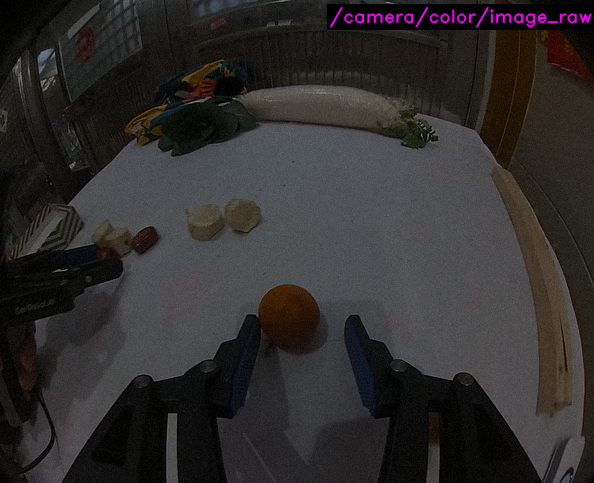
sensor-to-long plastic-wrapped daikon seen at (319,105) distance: 32.0 centimeters
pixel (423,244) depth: 16.6 centimeters
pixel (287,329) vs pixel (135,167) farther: pixel (135,167)
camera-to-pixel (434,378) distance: 6.4 centimeters
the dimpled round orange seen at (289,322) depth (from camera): 10.6 centimeters
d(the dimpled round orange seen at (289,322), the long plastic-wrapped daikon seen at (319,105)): 33.4 centimeters
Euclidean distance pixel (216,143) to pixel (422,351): 37.1 centimeters
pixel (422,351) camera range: 11.0 centimeters
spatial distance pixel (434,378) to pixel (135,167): 48.0 centimeters
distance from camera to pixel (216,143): 33.1 centimeters
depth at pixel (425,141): 29.2 centimeters
